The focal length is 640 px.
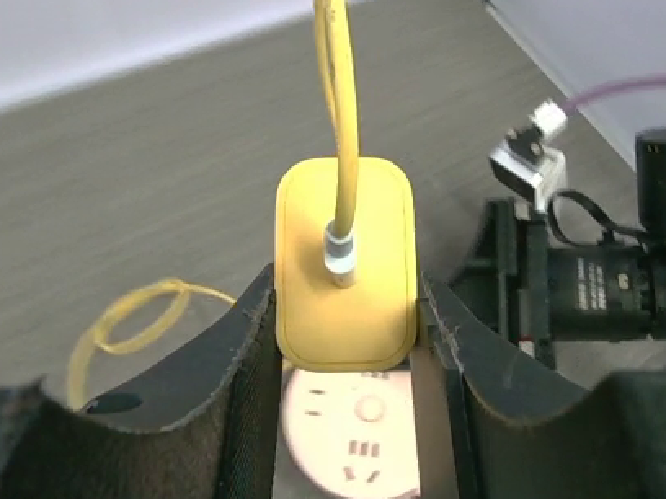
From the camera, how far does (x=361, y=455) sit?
1.249 feet

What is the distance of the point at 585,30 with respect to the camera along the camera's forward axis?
2.055 feet

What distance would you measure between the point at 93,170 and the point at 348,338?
395 mm

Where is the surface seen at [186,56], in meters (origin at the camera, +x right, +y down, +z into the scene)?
(-0.124, -0.165, 0.543)

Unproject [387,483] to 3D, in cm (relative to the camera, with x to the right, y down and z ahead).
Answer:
(3.2, 13.4, 37.5)

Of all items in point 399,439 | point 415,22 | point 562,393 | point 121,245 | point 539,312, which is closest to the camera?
point 562,393

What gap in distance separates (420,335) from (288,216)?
0.036 meters

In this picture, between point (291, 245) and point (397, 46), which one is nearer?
point (291, 245)

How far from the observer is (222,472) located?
0.260 feet

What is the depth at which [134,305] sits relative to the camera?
16.97 inches

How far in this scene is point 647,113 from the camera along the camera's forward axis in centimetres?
60.4

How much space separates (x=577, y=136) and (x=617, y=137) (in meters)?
0.043

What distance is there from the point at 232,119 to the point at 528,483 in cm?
48.8

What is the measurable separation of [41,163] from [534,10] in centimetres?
51.5

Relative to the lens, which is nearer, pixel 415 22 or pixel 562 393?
pixel 562 393

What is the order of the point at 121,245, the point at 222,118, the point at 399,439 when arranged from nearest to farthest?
the point at 399,439, the point at 121,245, the point at 222,118

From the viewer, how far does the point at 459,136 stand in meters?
0.543

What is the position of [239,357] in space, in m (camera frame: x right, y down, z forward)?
(-0.014, 0.016, 0.096)

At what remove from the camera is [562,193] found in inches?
16.31

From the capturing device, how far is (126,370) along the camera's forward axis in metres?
0.412

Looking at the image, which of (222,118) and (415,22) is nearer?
(222,118)

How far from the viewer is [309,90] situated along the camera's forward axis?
544 millimetres

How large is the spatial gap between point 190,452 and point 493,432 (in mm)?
30
